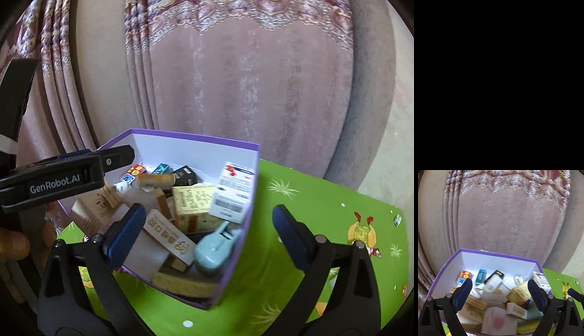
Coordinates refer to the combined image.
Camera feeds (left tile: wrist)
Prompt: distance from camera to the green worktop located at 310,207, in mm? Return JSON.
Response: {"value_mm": 220}

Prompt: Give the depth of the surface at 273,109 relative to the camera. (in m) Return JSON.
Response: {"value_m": 0.534}

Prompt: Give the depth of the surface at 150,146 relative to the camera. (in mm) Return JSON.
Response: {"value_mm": 341}

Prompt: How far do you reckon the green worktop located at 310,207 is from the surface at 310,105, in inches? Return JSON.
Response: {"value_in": 15.8}

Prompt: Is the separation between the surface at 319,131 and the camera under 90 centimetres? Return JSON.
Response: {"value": true}

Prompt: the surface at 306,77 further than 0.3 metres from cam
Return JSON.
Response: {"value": true}

